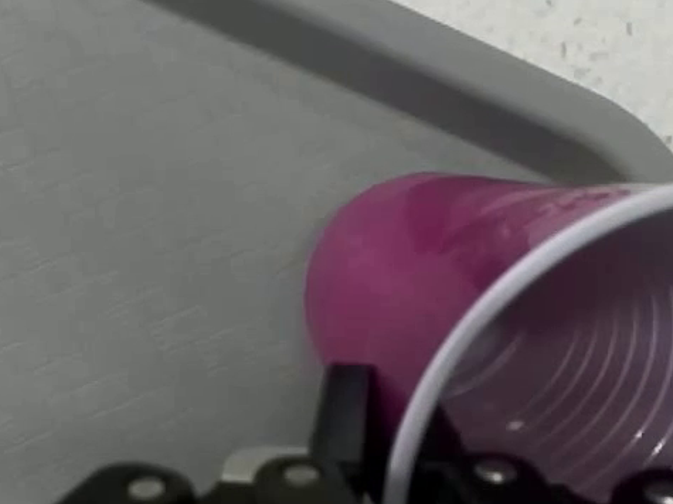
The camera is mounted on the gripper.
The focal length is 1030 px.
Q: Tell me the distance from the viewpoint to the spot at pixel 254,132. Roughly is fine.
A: Approximately 256mm
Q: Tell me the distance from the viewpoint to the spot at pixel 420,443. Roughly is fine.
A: Approximately 141mm
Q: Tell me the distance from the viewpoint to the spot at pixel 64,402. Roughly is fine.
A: Approximately 255mm
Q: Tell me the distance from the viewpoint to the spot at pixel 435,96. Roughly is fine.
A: Approximately 257mm
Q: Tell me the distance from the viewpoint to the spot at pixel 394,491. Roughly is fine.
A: Approximately 139mm
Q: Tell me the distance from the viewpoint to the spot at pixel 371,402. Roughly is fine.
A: Approximately 157mm
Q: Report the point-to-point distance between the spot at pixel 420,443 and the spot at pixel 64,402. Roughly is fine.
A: Approximately 140mm
